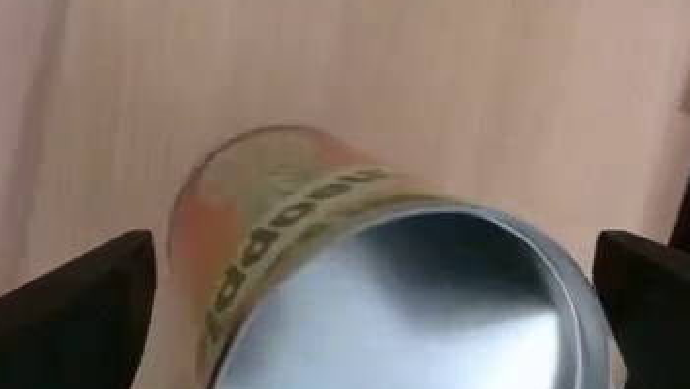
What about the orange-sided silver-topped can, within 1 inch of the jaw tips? yes
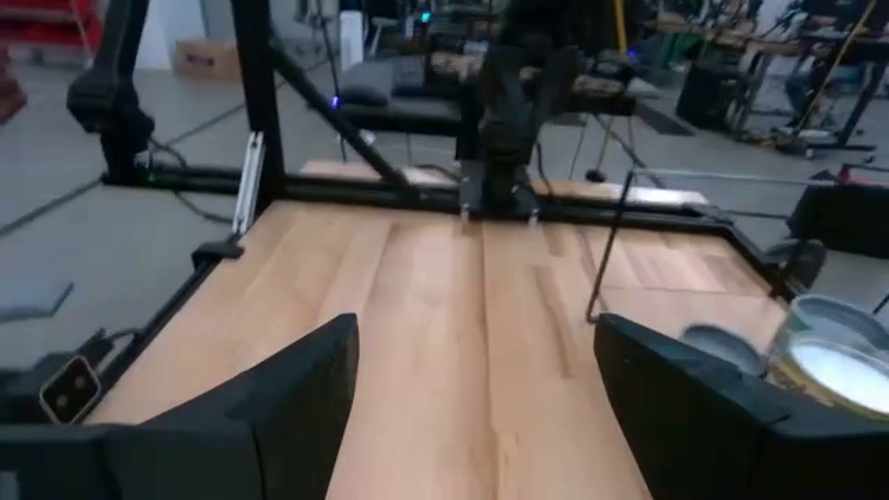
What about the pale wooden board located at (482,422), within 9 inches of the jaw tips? no
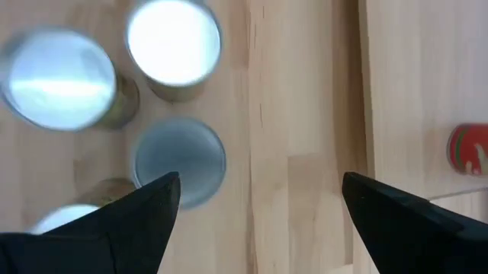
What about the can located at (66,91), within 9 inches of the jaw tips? yes
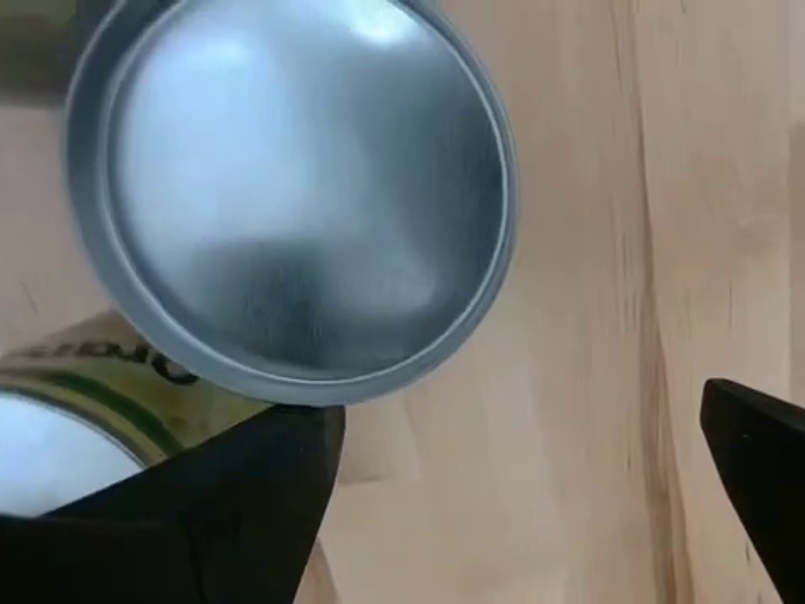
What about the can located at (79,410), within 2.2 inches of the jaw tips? no
